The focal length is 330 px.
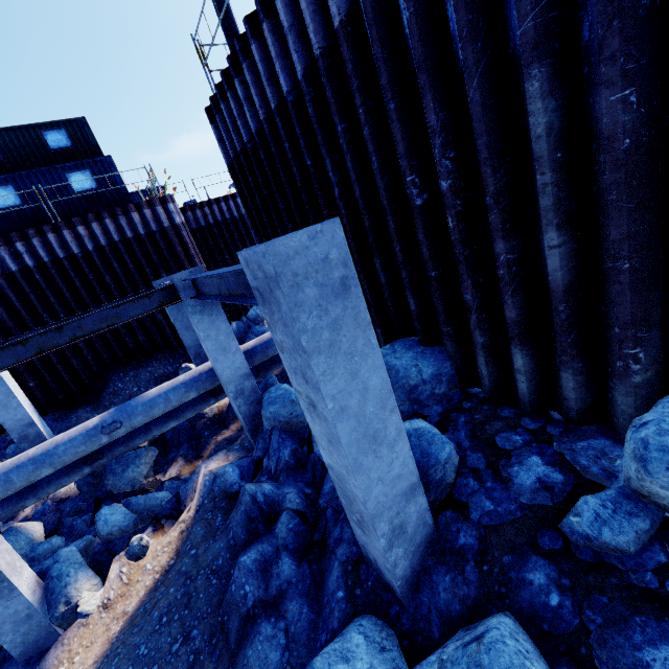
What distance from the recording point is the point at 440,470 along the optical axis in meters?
3.56

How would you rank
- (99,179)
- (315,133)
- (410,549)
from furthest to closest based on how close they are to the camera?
(99,179) → (315,133) → (410,549)

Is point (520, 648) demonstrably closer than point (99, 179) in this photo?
Yes

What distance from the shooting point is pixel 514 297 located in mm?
3598

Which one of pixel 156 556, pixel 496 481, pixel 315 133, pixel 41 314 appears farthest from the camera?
pixel 41 314

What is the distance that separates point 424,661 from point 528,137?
435 cm

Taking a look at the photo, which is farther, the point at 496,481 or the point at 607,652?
the point at 496,481

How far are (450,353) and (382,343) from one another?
1.52m

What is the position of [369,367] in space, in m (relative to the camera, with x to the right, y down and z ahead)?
(0.28, 0.26, 2.67)

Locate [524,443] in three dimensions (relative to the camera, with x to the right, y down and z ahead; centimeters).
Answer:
(210, 121, 371)

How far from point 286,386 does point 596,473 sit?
16.5 ft

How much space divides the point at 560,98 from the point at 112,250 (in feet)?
51.6

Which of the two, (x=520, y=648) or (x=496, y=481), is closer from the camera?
(x=520, y=648)

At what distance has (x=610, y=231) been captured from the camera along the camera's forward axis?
105 inches

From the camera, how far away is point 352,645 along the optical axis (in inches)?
118

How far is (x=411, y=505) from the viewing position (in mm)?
3115

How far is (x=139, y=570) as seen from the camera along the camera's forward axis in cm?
624

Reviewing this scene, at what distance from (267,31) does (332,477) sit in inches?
240

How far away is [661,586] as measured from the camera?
231 cm

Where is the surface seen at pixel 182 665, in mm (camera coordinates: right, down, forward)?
(-1821, 3960, 4004)

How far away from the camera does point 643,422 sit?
2529 millimetres

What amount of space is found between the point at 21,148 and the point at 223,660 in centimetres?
2161

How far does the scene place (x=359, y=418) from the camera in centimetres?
267
